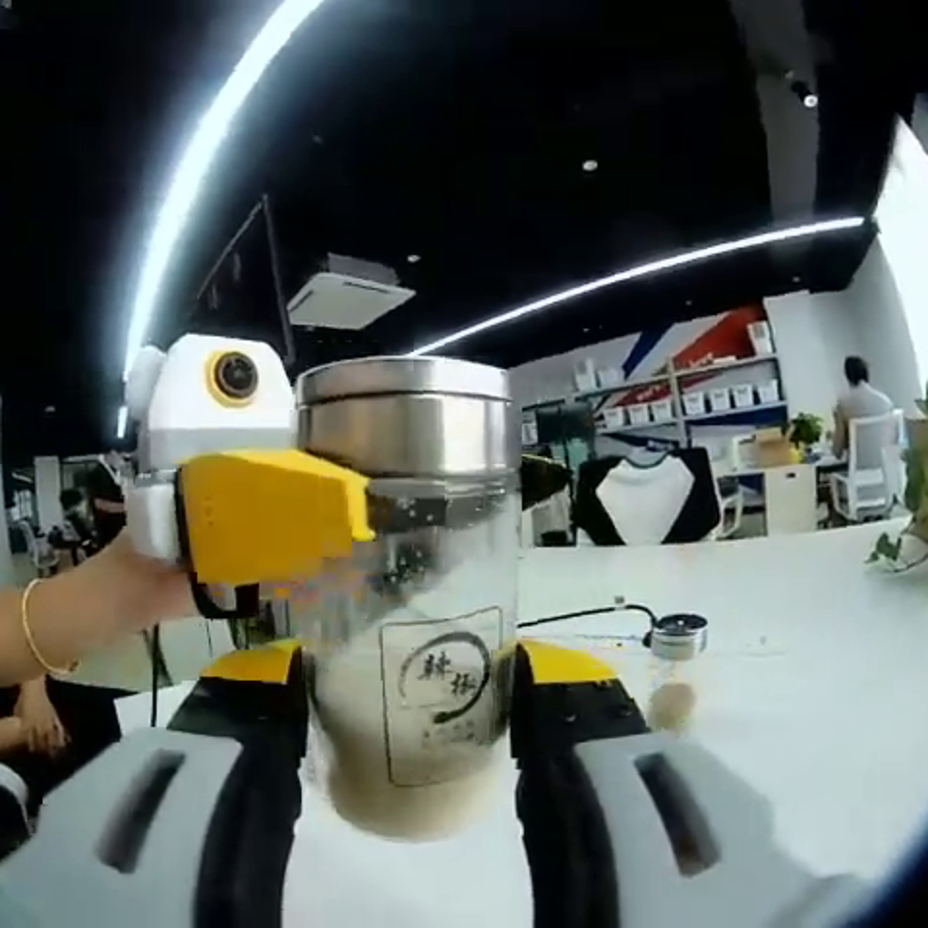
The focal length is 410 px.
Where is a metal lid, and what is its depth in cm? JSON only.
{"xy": [368, 376], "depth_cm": 8.1}
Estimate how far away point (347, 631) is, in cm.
8.0
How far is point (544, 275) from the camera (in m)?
3.573
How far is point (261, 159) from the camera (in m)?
1.747
